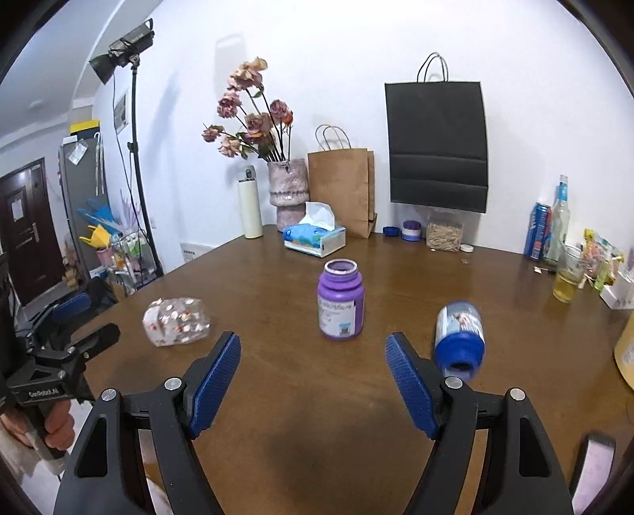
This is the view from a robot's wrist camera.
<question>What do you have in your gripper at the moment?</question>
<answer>Nothing, it's empty.</answer>
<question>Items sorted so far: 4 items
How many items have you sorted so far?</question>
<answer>I have sorted 4 items so far.</answer>
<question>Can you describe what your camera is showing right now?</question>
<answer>My open gripper with blue pads faces a brown table holding bottles, a tissue pack, a vase of flowers and paper bags against a white wall.</answer>
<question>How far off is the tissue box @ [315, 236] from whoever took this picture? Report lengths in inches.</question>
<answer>22.7 inches</answer>
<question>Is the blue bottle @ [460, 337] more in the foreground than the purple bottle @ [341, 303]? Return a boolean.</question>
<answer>True</answer>
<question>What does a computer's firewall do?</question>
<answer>A firewall monitors network traffic and blocks connections that its rules don't allow.</answer>
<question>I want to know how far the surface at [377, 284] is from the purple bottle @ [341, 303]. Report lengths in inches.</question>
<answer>7.2 inches</answer>
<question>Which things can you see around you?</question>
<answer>I can see a purple bottle, a clear plastic bottle, a bottle with a blue cap, a tissue pack, a vase of flowers, a brown paper bag, a black bag, drinks and a phone-like device.</answer>
